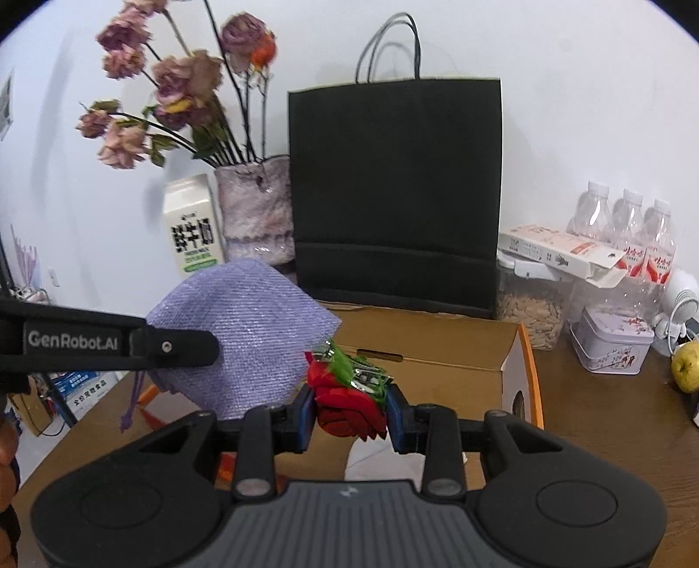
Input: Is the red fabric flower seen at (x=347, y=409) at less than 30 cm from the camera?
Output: Yes
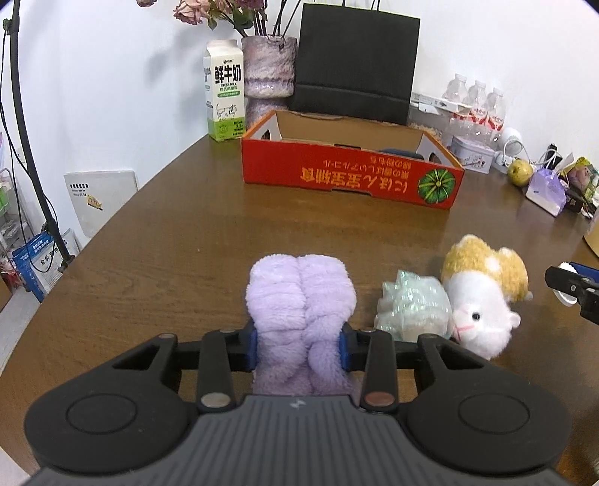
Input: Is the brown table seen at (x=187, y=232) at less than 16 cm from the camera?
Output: No
